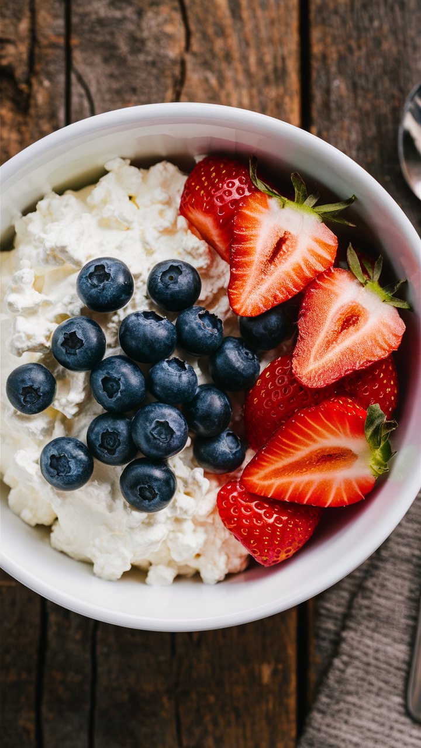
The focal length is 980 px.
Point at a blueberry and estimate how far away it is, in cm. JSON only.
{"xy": [117, 384], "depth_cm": 25.7}
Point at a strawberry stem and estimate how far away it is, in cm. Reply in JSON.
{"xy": [302, 197], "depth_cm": 26.8}
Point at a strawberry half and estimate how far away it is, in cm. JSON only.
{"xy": [279, 245], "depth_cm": 27.0}
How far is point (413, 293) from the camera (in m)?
0.269
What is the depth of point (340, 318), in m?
0.269
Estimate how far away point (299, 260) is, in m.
0.268
